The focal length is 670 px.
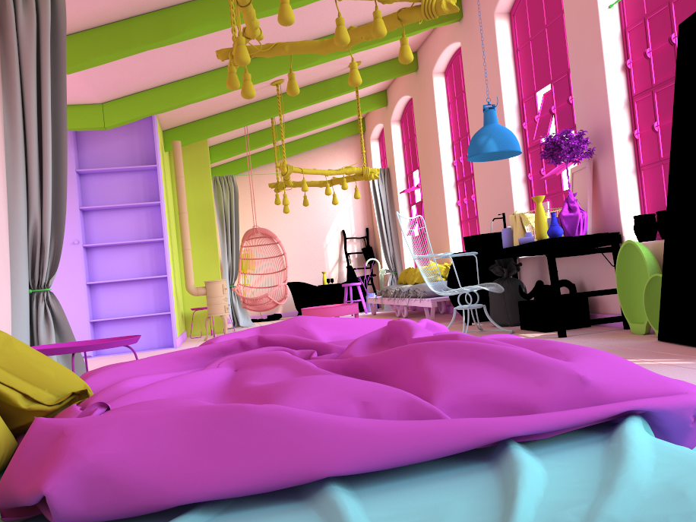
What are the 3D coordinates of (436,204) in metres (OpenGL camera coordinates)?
(1.36, 0.88, -10.34)

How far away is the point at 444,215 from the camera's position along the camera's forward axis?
32.9ft

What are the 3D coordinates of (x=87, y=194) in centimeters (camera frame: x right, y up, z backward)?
(-333, 85, -869)

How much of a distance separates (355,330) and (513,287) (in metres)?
4.44

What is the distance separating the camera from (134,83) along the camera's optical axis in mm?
7543

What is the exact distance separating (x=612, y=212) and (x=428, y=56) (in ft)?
17.0

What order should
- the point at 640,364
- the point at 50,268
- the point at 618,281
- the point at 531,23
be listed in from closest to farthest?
1. the point at 640,364
2. the point at 50,268
3. the point at 618,281
4. the point at 531,23

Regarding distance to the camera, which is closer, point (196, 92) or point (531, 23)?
point (531, 23)

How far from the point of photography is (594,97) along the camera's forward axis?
19.2 feet

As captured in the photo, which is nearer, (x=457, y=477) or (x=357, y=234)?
(x=457, y=477)

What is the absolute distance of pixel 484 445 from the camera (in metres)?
1.36

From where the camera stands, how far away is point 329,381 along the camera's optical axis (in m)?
1.47

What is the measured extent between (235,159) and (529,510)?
13.4 meters

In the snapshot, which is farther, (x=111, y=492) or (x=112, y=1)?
(x=112, y=1)

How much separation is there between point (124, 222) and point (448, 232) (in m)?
4.53

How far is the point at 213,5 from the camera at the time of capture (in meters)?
6.04

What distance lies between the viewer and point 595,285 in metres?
6.10

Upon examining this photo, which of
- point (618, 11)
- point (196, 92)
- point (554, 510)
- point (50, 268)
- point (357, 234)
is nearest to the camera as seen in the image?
point (554, 510)

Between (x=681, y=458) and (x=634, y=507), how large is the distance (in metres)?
0.25

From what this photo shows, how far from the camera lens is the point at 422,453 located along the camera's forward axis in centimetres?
130

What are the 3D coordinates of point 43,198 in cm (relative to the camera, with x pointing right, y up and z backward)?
(-181, 37, -405)

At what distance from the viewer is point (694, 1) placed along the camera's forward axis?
486 centimetres

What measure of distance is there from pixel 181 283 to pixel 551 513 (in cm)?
1009
